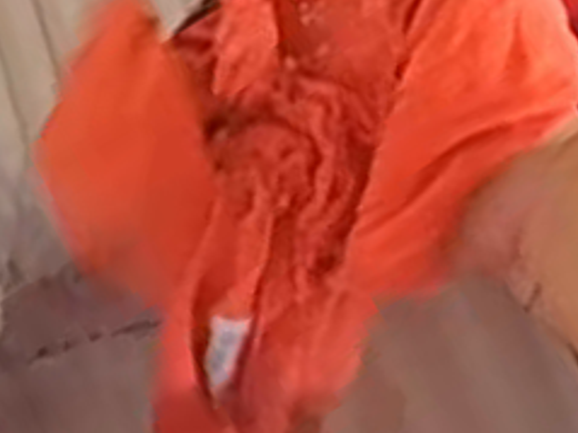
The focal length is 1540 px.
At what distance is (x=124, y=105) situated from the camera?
1.705ft

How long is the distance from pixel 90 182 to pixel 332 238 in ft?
0.29

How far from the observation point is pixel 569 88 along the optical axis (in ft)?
1.61

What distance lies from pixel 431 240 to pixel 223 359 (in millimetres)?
93

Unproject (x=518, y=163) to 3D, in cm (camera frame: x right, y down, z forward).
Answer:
(7.0, -1.6, 47.6)

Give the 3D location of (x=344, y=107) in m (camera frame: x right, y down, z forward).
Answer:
(0.018, -0.036, 0.509)

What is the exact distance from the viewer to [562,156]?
47.2 cm

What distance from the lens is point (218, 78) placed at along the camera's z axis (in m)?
0.51

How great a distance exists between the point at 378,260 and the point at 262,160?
56 millimetres

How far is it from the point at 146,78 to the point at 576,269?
155mm

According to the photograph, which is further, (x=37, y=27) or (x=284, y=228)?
(x=37, y=27)

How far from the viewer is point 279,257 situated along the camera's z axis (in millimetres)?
502

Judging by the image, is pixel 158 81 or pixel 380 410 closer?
pixel 158 81

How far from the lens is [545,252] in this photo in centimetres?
47.5

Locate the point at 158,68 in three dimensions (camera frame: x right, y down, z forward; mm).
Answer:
(-44, -49, 514)

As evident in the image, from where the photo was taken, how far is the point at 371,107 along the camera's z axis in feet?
1.67

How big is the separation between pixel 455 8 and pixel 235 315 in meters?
0.12

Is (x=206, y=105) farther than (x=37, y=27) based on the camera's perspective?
No

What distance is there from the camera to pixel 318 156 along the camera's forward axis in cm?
50.6

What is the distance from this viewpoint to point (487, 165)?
1.562 ft

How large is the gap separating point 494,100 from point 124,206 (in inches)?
5.07
